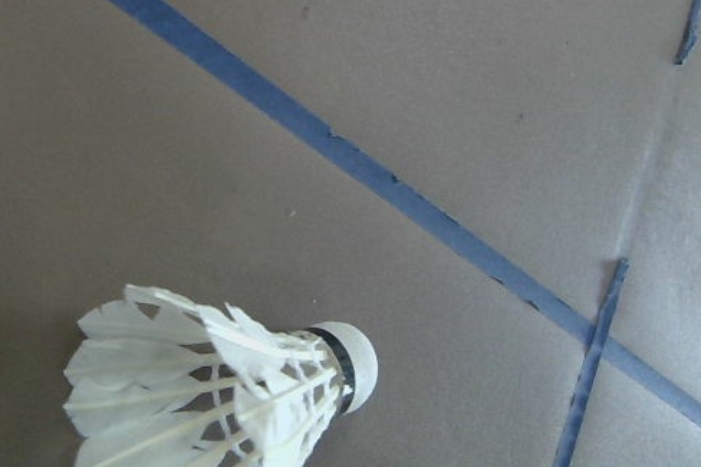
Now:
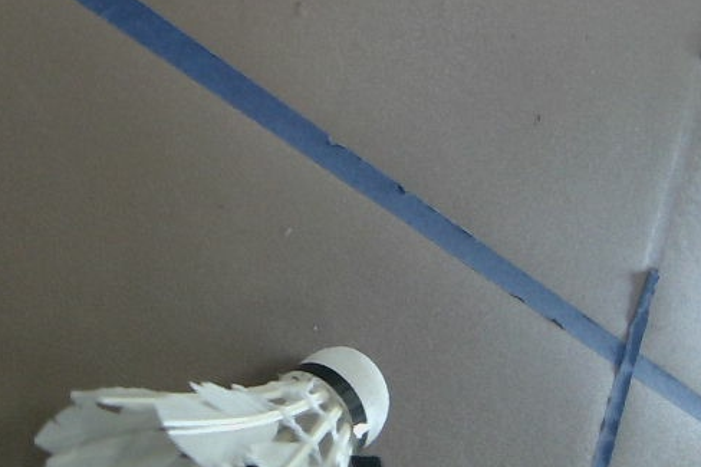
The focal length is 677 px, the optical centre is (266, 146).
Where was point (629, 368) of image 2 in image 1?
[599, 349]
